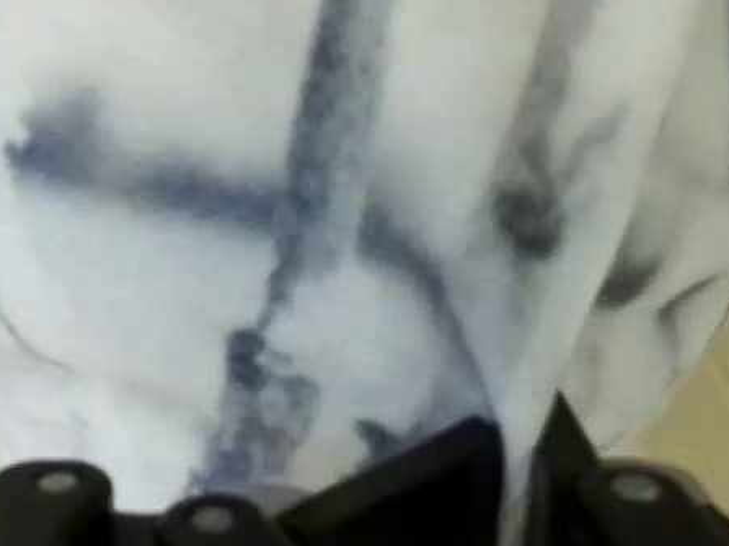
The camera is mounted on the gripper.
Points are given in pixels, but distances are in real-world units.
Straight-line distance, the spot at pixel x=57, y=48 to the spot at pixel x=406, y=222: 4.6 cm.
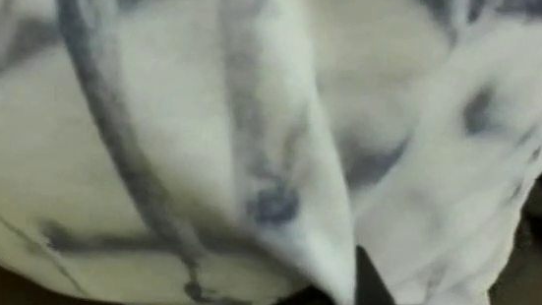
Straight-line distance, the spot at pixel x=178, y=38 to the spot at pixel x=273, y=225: 4.3 cm.
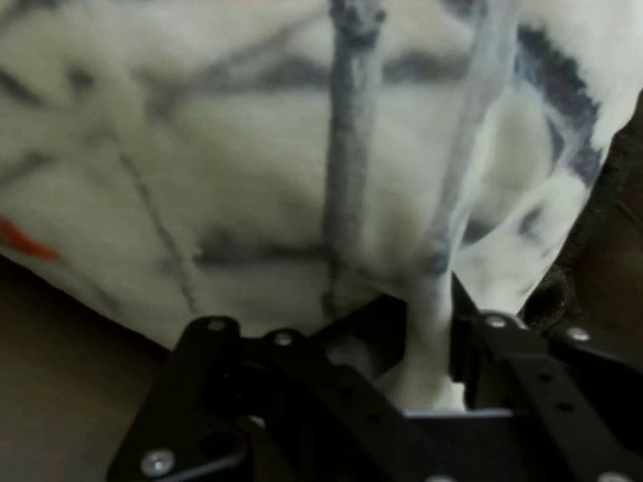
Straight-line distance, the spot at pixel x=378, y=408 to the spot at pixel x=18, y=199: 10.2 cm.
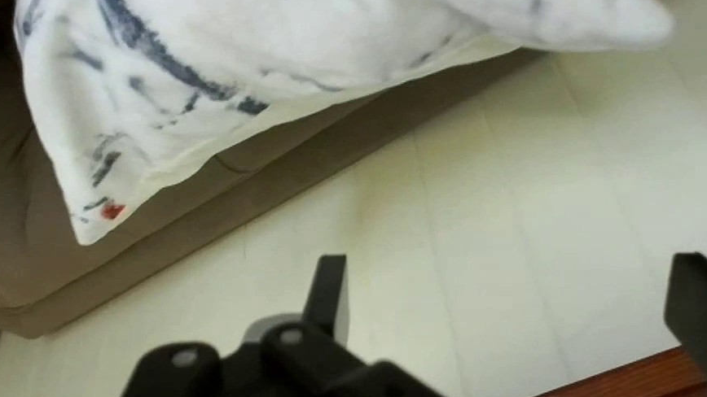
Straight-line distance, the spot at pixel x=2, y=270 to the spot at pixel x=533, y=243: 60.9 cm.
